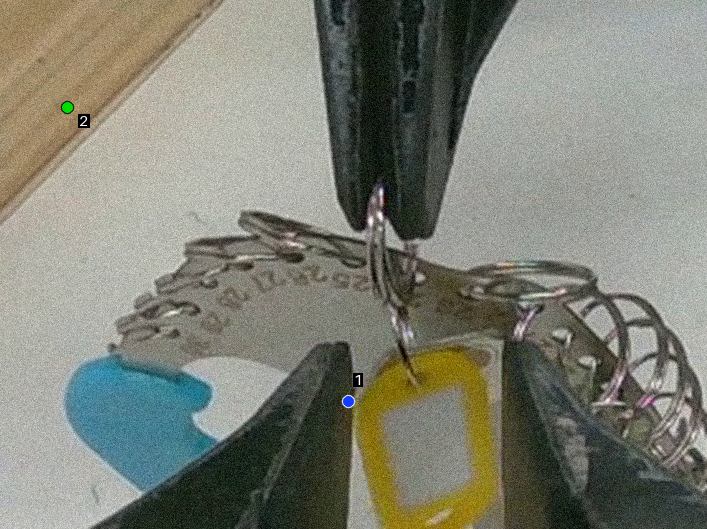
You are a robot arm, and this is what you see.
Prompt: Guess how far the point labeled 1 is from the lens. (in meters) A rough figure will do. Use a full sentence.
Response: In this image, the depth of the point labeled 1 is roughly 0.14 m.

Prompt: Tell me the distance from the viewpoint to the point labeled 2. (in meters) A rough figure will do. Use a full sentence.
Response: In this image, the depth of the point labeled 2 is roughly 0.52 m.

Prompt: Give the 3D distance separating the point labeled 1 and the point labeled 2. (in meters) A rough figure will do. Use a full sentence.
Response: A string stretched from the point labeled 1 to the point labeled 2 would measure 0.42 m.

